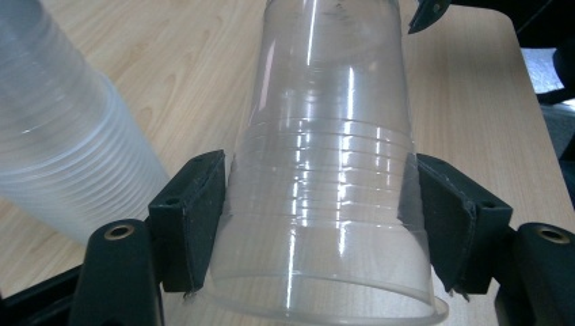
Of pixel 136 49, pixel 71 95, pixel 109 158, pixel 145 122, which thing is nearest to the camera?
pixel 71 95

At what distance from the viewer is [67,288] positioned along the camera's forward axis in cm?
6.0

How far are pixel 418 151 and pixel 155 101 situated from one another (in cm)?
23.8

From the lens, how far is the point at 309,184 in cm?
7.2

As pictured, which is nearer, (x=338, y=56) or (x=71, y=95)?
(x=338, y=56)

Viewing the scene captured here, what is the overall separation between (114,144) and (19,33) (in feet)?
0.185

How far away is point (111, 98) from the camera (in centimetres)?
14.3

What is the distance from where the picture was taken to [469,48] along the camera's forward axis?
1.059ft

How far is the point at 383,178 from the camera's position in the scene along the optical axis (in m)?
0.074

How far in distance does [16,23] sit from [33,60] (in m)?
0.012

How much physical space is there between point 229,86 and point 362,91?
22.8cm

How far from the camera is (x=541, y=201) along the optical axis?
0.685 ft

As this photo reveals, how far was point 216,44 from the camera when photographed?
0.332m

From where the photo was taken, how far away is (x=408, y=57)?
12.34 inches

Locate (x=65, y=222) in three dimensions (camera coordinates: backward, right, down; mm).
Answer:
(-153, -116, 31)

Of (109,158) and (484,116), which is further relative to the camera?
(484,116)

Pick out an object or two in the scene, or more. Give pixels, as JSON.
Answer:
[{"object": "clear cup", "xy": [326, 204]}]

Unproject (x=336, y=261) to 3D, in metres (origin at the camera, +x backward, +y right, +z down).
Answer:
(-0.065, 0.011, 0.022)
